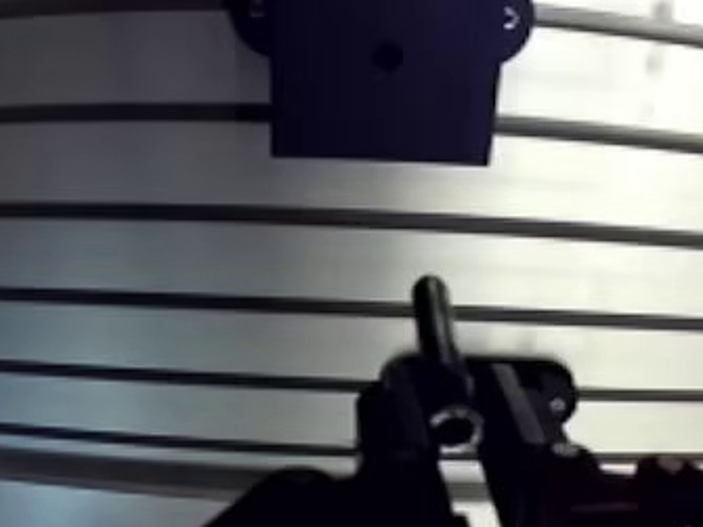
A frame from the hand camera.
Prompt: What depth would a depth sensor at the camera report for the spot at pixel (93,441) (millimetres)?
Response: 447

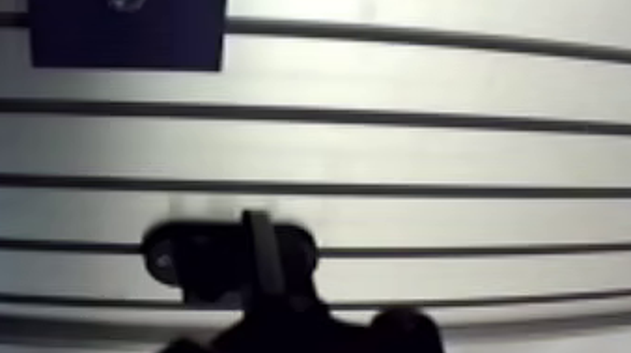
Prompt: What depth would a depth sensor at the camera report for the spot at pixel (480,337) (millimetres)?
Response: 512

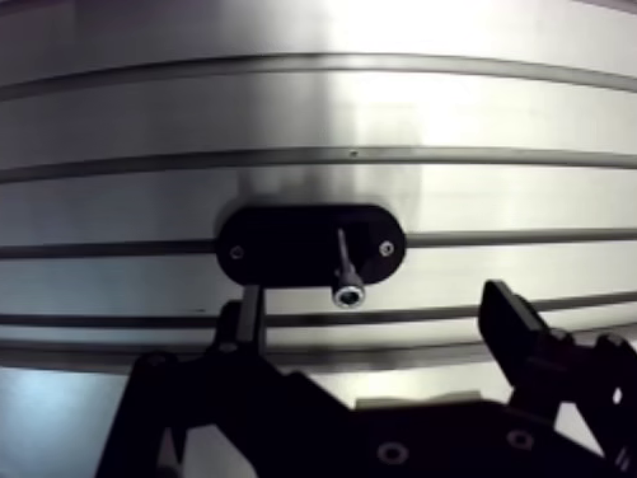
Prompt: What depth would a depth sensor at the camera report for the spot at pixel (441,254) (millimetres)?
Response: 282

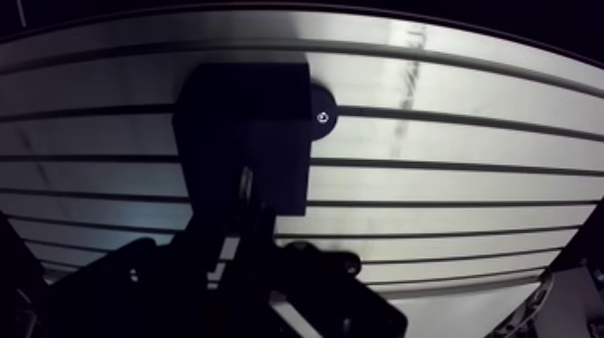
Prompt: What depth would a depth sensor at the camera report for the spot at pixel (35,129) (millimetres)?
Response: 250

